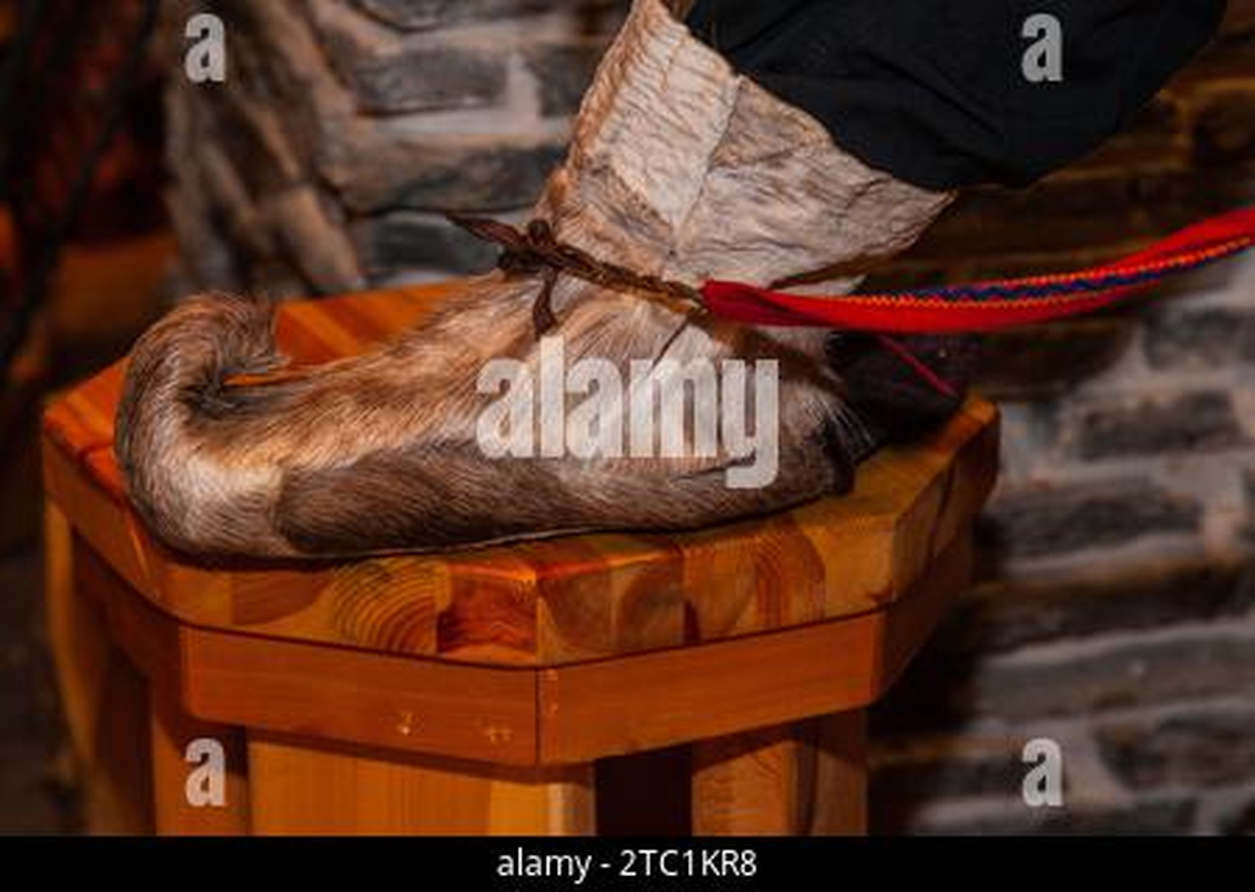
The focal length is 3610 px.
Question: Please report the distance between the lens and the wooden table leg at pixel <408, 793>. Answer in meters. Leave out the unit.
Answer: 1.40

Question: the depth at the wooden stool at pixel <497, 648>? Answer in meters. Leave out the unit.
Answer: 1.33

